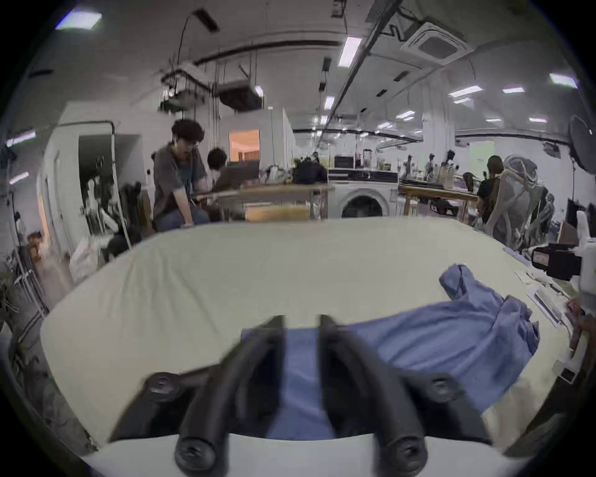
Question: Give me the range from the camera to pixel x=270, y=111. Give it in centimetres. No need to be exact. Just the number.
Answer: 502

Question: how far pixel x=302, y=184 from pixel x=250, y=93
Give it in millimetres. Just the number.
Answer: 4842

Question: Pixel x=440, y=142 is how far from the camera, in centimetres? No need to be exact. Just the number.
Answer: 419

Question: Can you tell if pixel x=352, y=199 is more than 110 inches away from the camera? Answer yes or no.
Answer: no

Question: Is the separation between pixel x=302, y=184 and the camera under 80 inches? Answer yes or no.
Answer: yes

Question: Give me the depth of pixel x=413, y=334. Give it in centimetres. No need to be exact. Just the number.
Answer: 25

